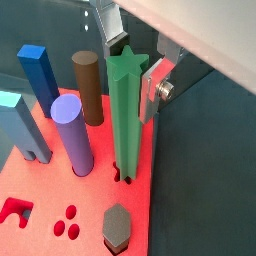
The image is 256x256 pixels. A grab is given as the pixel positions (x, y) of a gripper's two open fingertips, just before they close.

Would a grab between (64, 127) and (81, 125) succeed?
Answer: No

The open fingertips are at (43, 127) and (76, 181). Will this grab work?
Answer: No

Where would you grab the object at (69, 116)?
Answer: [[50, 141], [93, 119]]

